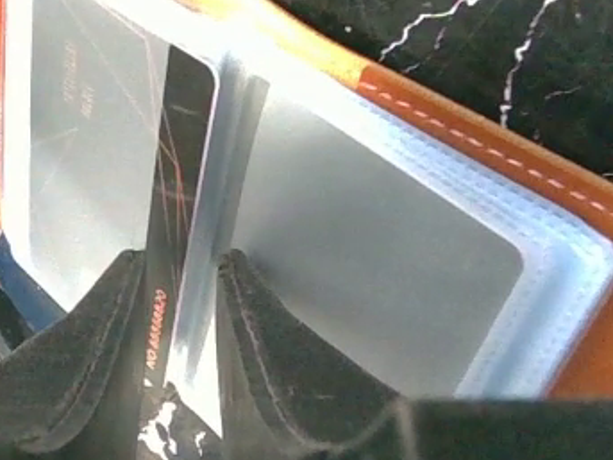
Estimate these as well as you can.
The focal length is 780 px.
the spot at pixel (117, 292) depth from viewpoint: 114 mm
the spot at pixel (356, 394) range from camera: 83 mm
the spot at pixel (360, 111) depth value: 121 mm
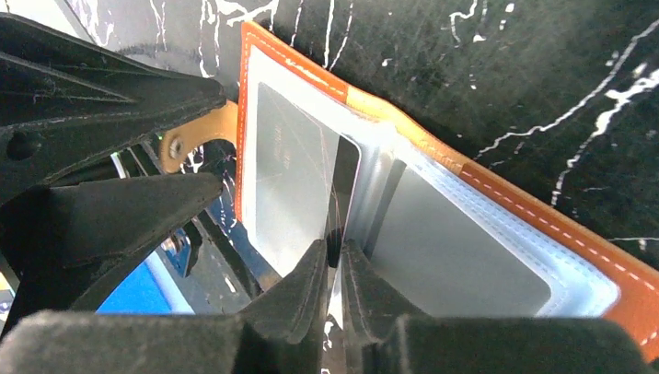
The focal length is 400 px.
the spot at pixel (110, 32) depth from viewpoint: 269 mm
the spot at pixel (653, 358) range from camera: 84 mm
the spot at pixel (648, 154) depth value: 77 mm
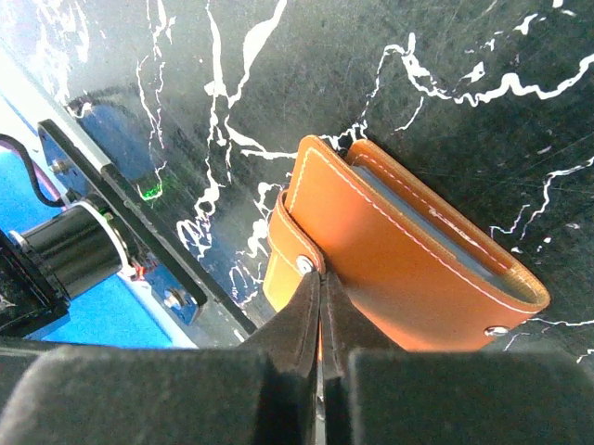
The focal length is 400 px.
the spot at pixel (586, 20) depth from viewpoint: 71 mm
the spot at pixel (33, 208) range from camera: 440 mm
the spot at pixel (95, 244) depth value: 311 mm
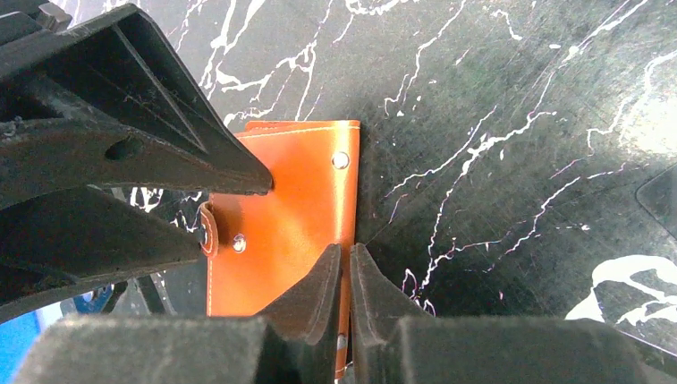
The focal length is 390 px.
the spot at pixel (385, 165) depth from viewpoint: 153 mm
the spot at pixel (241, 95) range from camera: 204 mm
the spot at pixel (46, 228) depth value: 134 mm
